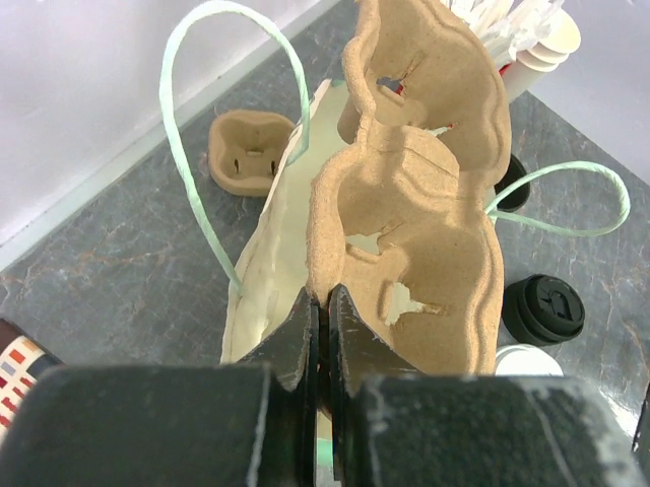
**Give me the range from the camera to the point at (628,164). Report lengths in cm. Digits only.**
72.1

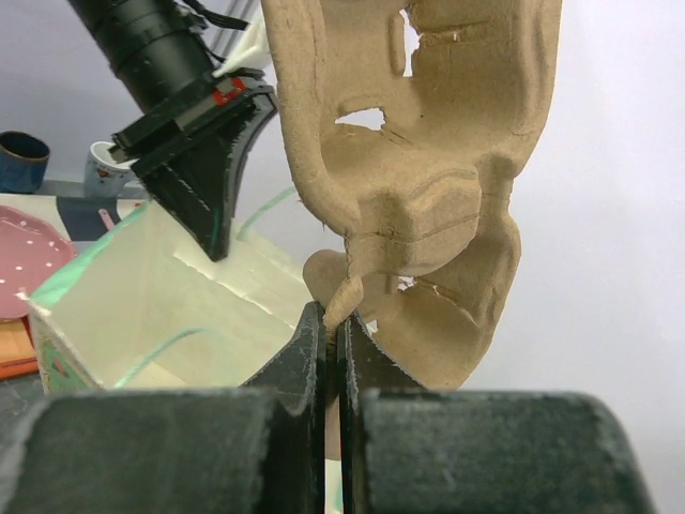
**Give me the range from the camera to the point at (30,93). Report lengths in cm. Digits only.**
64.1

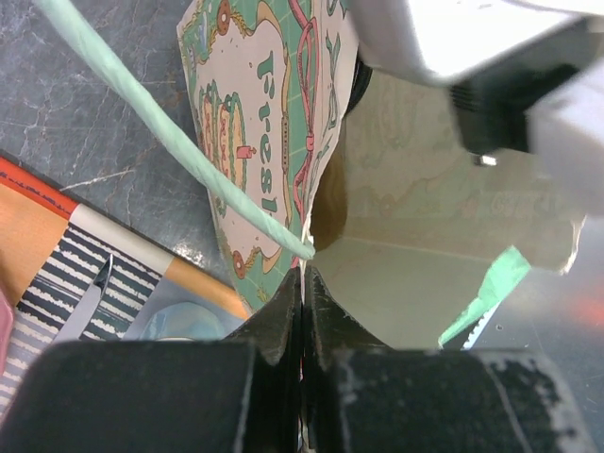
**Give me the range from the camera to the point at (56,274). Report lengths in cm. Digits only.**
33.0

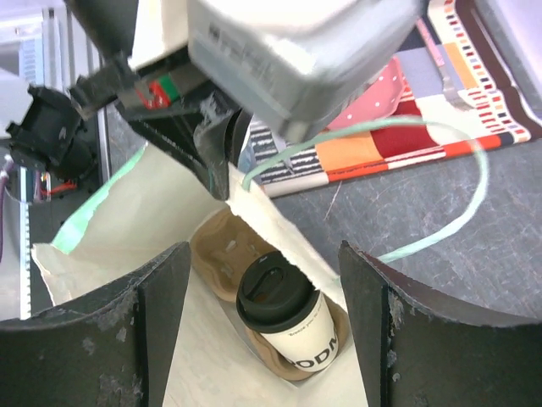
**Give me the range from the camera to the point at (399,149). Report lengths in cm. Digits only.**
50.4

